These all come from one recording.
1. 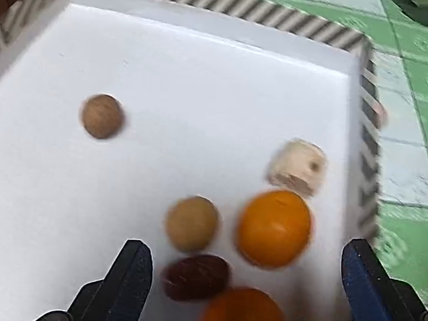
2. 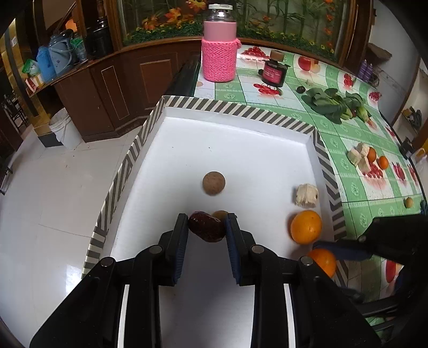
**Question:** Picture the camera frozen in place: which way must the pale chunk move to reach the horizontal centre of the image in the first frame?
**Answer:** left

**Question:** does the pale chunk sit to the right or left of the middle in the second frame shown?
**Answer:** right

